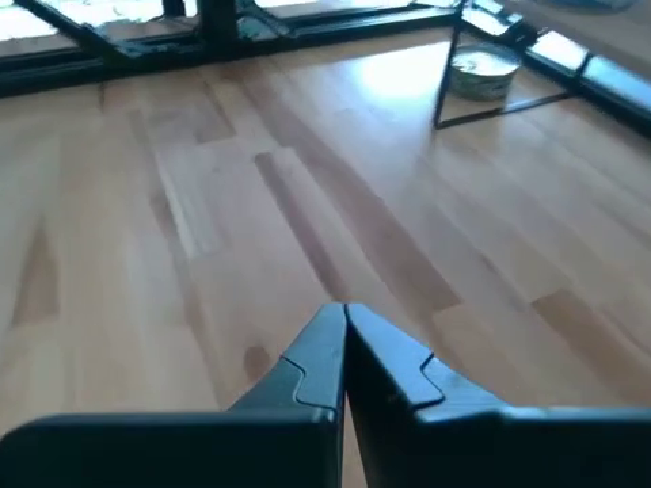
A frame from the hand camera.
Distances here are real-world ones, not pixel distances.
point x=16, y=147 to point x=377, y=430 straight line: 500 mm
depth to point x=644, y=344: 307 mm
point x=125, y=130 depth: 461 mm
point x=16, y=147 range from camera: 432 mm
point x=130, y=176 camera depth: 406 mm
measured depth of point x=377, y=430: 75 mm
